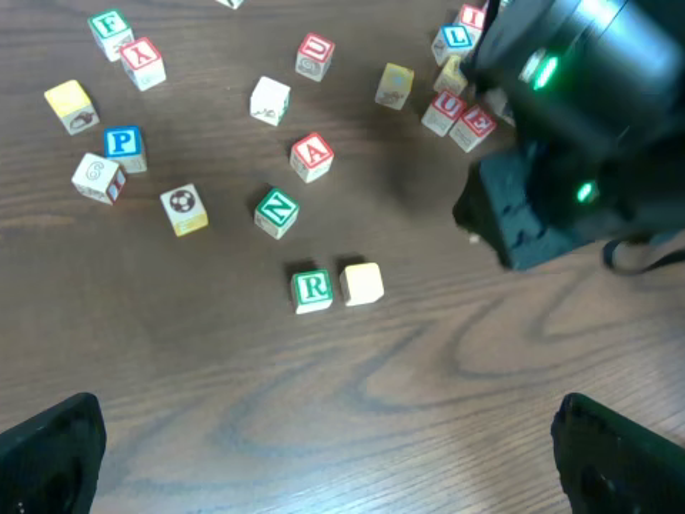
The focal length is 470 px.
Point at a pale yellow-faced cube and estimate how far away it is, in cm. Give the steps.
Position in the image: (360, 277)
Opposite edges: (341, 287), (382, 280)
Size in the image = √((382 - 341)² + (287 - 280)²) = 42 px
Physical size ≈ 3.6 cm
Depth = focal length · physical size / size in the image = 470 · 3.6 / 42 = 40.3 cm
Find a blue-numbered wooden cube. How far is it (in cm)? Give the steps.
Position in the image: (123, 136)
Opposite edges: (125, 126), (125, 170)
Size in the image = 170 - 126 = 44 px
Physical size ≈ 3.8 cm
Depth = focal length · physical size / size in the image = 470 · 3.8 / 44 = 40.6 cm
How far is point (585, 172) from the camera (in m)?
0.206
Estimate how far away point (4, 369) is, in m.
0.361
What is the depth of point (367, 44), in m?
0.521
